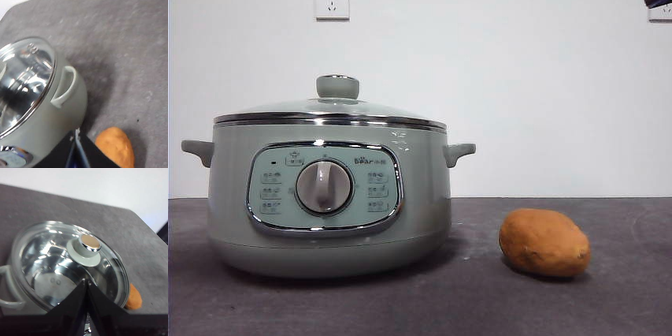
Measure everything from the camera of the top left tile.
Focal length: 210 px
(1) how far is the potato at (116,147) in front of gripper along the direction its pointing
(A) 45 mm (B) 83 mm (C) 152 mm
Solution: (C)
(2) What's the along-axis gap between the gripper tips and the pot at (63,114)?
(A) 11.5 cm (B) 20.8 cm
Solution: (B)
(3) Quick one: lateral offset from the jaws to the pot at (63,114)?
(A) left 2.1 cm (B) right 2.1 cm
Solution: (A)
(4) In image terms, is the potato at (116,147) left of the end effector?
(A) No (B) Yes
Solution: (A)
